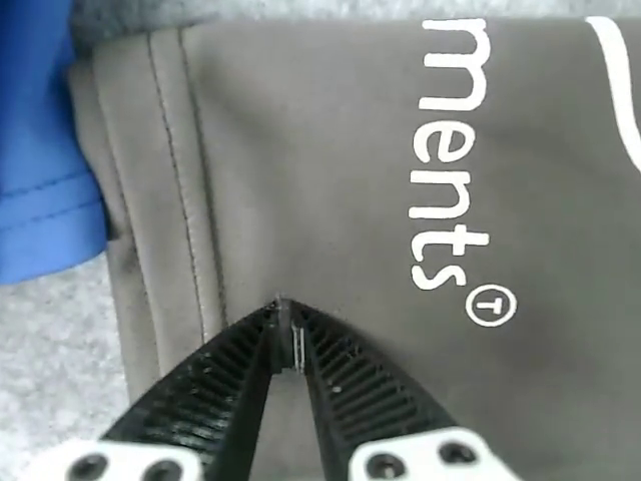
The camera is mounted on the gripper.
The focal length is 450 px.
(1) Which one's nearer, the point at [296, 165] or the blue shirt at pixel [40, 150]?
Solution: The blue shirt at pixel [40, 150].
(2) What's the depth to the point at [125, 75]?
Solution: 10.4 cm.
(3) Find the depth of the point at [266, 366].
Solution: 11.3 cm.
